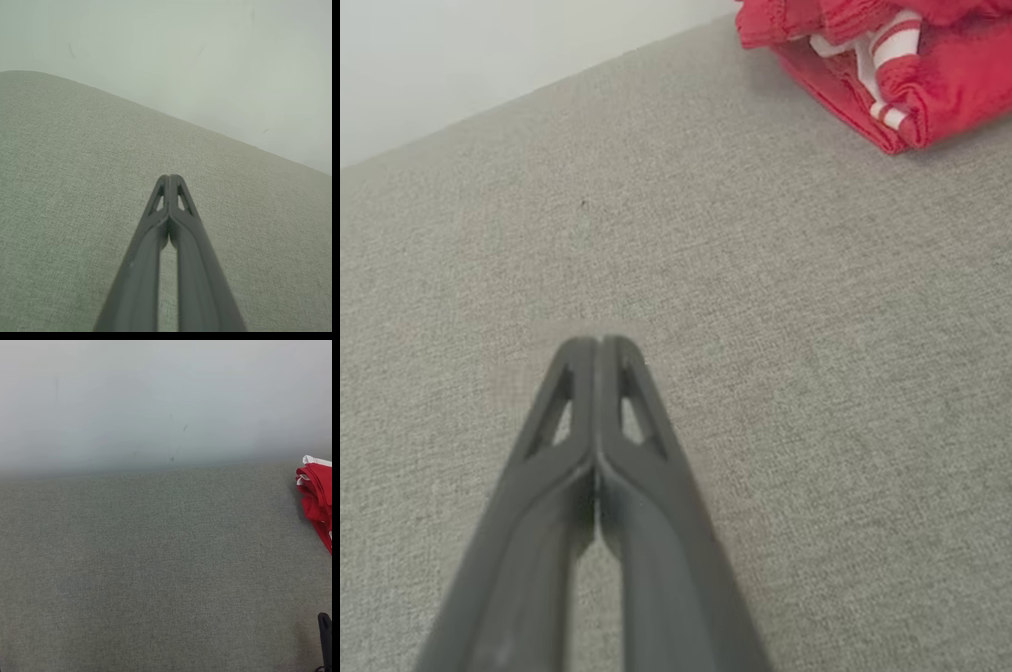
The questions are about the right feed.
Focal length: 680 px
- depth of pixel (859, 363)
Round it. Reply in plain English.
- In camera coordinates, pixel (859, 363) has a depth of 0.18 m.
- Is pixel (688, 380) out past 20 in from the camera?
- Nope
